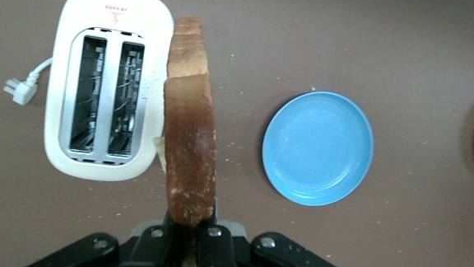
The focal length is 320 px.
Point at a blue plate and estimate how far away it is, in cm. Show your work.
Pixel: (318, 148)
Edges: (317, 92), (317, 205)
Apparent size = 205 − 92 = 113 px
True size ≈ 19.8 cm
Depth = focal length × true size / apparent size = 320 × 19.8 / 113 = 56.1 cm
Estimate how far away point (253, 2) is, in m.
0.535
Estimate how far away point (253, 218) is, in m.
0.560
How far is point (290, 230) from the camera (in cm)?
57.3
